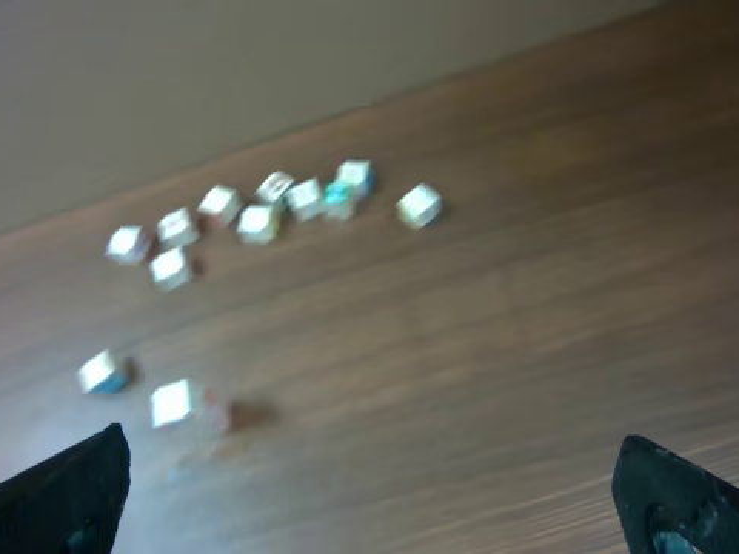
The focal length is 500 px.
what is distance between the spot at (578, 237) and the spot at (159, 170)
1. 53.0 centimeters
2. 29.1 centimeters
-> 1. 53.0 centimeters
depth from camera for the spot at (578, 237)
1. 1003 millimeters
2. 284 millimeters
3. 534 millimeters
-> 3. 534 millimeters
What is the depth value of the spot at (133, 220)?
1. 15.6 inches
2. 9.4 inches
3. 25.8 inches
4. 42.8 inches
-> 3. 25.8 inches
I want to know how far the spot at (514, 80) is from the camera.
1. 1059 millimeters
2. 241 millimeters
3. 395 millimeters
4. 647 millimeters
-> 4. 647 millimeters
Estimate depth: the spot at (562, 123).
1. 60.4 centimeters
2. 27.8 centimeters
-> 1. 60.4 centimeters
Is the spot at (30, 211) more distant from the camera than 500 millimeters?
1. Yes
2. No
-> 1. Yes
